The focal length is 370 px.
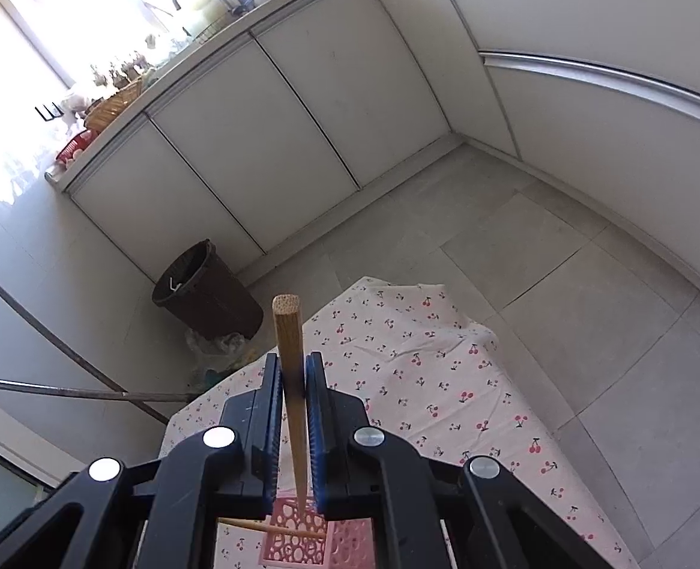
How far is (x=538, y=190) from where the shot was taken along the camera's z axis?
932 mm

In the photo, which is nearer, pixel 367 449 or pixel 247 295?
pixel 367 449

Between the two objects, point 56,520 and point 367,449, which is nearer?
point 56,520

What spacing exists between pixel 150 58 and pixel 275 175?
90.9 centimetres

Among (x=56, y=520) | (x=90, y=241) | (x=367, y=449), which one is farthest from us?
(x=90, y=241)

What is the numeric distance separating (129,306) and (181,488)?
3.860ft

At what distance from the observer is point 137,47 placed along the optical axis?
1.222 meters

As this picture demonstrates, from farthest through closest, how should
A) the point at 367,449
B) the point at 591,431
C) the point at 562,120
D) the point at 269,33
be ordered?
the point at 269,33, the point at 562,120, the point at 591,431, the point at 367,449

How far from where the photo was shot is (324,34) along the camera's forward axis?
934mm

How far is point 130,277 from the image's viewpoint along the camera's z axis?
1.109 metres

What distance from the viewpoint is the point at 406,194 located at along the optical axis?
4.155ft

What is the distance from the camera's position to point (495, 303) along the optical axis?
30.87 inches

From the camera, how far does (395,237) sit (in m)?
1.134

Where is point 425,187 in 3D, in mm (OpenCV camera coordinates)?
(268, -331, 1233)

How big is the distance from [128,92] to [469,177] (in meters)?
1.180

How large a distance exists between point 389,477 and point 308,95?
1.155 metres

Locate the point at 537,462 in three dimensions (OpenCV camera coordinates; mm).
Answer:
(194, 175, 306)

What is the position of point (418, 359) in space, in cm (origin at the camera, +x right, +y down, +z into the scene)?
(9.1, 9.7, 47.2)

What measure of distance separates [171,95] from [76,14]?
40.25 inches

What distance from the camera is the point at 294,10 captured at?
870 millimetres

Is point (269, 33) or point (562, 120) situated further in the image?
point (269, 33)

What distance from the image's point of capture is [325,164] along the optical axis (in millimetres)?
1178

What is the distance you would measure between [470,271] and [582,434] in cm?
48.8
